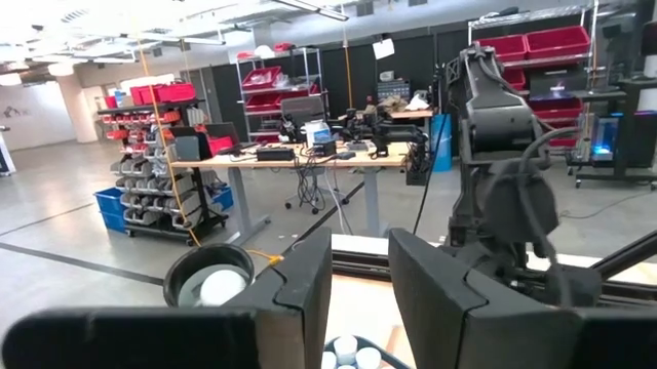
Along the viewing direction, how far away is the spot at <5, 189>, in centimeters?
The depth is 507.4 centimeters.
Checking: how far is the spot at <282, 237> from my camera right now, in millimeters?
Somewhere near 2944 millimeters.
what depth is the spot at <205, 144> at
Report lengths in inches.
Somewhere near 103.2 inches.
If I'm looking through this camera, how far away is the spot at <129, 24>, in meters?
4.909 meters, roughly.
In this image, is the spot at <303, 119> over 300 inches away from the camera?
no
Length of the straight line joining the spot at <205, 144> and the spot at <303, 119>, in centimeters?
Just about 87.2 centimeters.
